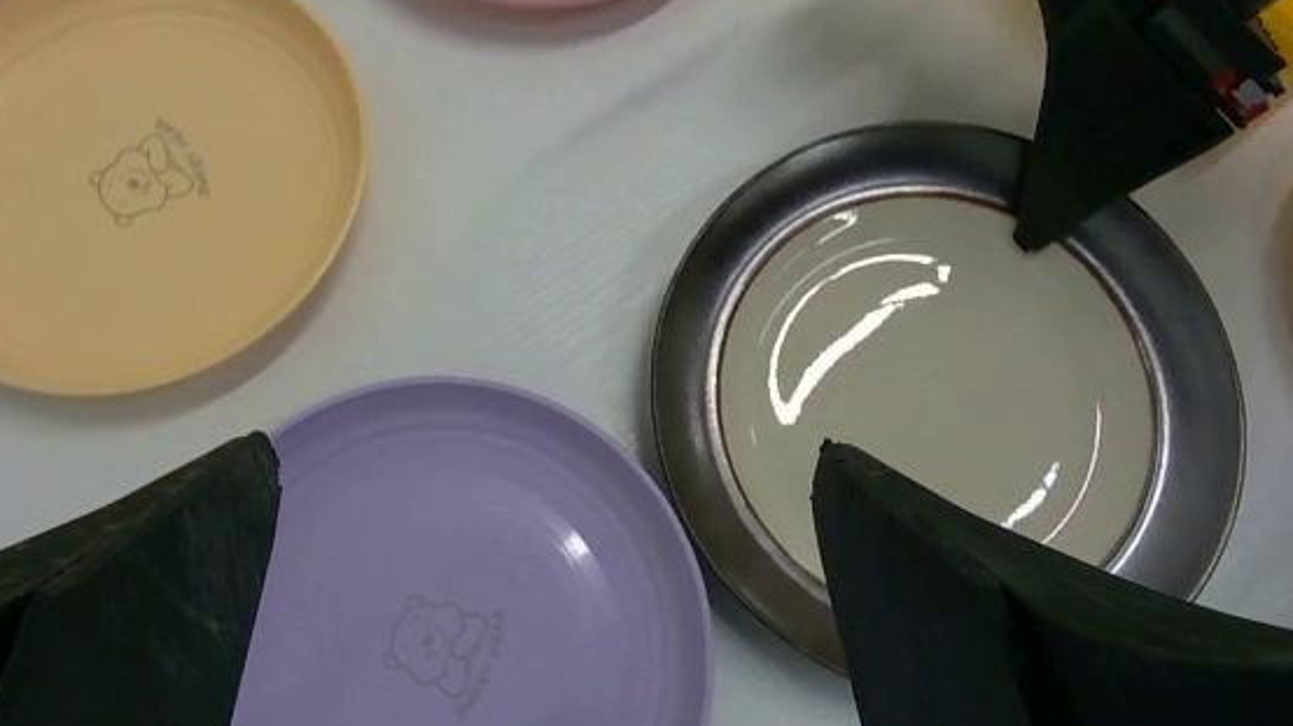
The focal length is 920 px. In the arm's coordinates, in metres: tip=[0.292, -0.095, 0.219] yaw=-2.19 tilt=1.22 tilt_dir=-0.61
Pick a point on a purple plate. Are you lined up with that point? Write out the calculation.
Purple plate: pixel (472, 710)
Going straight down, the gripper lands at: (580, 587)
Offset right in the picture ~ -0.040 m
Offset up in the picture ~ -0.044 m
Picture right, in the arm's axes = (cos(yaw), sin(yaw)) = (cos(-2.19), sin(-2.19)) = (-0.580, -0.814)
Picture up, in the arm's axes = (-sin(yaw), cos(yaw)) = (0.814, -0.580)
Move = offset right * picture right + offset up * picture up = -0.040 * (-0.580, -0.814) + (-0.044) * (0.814, -0.580) = (-0.013, 0.058) m
Target = tip + move = (0.292, -0.095) + (-0.013, 0.058) = (0.279, -0.037) m
Distance to move = sqrt((-0.013)**2 + 0.058**2) = 0.059 m
Lined up (within 0.02 m)? 0.059 >= 0.02, so no
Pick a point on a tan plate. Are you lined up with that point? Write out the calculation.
Tan plate: pixel (120, 164)
Going straight down, the gripper lands at: (580, 587)
Offset right in the picture ~ -0.195 m
Offset up in the picture ~ 0.174 m
Picture right, in the arm's axes = (cos(yaw), sin(yaw)) = (cos(-2.19), sin(-2.19)) = (-0.580, -0.814)
Picture up, in the arm's axes = (-sin(yaw), cos(yaw)) = (0.814, -0.580)
Move = offset right * picture right + offset up * picture up = -0.195 * (-0.580, -0.814) + 0.174 * (0.814, -0.580) = (0.255, 0.058) m
Target = tip + move = (0.292, -0.095) + (0.255, 0.058) = (0.547, -0.037) m
Distance to move = sqrt(0.255**2 + 0.058**2) = 0.262 m
Lined up (within 0.02 m)? 0.262 >= 0.02, so no
